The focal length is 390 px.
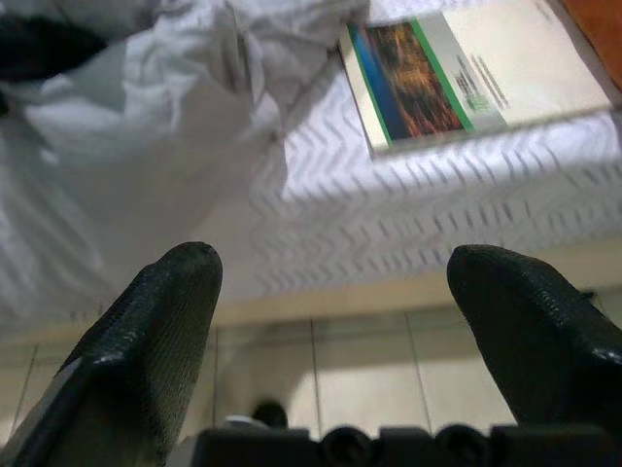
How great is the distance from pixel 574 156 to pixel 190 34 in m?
0.37

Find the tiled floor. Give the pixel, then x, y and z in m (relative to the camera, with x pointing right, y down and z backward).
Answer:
[360, 370], at (0.094, 0.256, -0.719)

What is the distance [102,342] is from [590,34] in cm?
53.3

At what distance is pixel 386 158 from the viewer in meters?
0.39

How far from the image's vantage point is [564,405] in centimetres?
6.4

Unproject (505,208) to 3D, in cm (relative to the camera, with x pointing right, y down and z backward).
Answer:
(21.5, -2.3, -42.8)

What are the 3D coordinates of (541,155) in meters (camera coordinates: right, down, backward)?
(0.230, -0.074, -0.385)

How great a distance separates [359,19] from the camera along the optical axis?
0.48m

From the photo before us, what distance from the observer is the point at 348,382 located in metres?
0.71

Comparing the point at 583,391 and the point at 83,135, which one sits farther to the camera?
the point at 83,135

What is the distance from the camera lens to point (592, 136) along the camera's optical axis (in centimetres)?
38.9

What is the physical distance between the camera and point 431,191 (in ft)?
1.31

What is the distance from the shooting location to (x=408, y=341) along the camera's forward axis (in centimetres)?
74.0

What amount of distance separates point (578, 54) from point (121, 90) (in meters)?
0.46

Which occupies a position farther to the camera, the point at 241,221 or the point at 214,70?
the point at 241,221

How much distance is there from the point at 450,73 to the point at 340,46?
0.13m

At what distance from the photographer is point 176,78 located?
0.25 meters

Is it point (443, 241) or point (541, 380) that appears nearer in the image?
point (541, 380)
